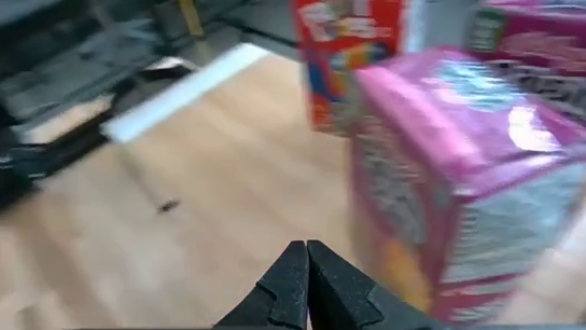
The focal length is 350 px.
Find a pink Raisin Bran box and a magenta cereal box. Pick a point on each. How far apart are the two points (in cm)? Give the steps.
Pink Raisin Bran box: at (474, 161), depth ≈ 9.4 cm
Magenta cereal box: at (543, 39), depth ≈ 13.7 cm
Gap across the image ≈ 7.4 cm
Depth gap = 13.7 - 9.4 = 4.3 cm
Distance = √(gap across the image² + depth gap²) = √(7.4² + 4.3²) = 8.6 cm
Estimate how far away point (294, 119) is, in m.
0.32
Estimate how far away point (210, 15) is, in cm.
316.2
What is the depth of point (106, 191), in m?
0.53
